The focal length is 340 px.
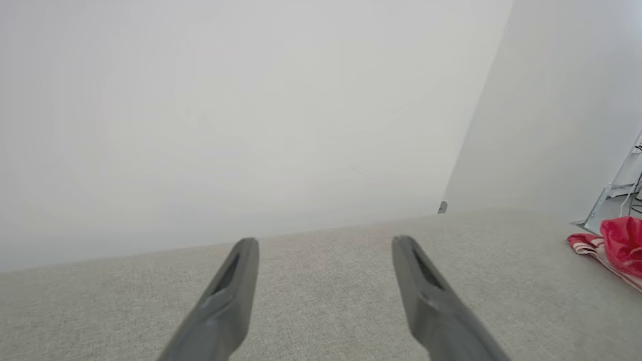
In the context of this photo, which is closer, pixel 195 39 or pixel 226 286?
pixel 226 286

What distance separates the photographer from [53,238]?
1.362 ft

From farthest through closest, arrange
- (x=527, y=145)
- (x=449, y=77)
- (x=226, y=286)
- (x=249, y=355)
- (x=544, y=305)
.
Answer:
(x=527, y=145) > (x=449, y=77) > (x=544, y=305) > (x=249, y=355) > (x=226, y=286)

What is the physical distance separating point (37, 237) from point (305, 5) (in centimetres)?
44.2

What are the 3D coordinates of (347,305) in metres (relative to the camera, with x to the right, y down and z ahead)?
(0.023, 0.107, 0.282)

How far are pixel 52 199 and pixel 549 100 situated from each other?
1023mm

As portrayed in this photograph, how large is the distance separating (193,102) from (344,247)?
257 mm

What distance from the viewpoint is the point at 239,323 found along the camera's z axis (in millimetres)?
82

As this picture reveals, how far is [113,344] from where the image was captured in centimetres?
22.3

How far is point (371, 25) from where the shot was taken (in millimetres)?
494

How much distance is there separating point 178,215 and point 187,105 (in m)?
0.156

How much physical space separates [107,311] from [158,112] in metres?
0.246

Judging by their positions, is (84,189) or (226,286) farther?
(84,189)

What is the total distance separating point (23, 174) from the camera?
1.226 ft

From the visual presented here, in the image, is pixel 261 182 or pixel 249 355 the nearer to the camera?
pixel 249 355

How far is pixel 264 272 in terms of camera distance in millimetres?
316

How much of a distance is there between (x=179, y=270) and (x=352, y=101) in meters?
0.354

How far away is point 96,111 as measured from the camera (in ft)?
1.253

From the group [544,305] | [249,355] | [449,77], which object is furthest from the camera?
[449,77]

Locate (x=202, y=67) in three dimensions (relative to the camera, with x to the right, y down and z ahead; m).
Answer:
(-0.143, -0.137, 0.413)

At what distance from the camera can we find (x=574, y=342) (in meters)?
0.276

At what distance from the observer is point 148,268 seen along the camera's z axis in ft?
0.998

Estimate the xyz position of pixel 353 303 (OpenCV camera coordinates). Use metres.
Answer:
(0.028, 0.106, 0.286)
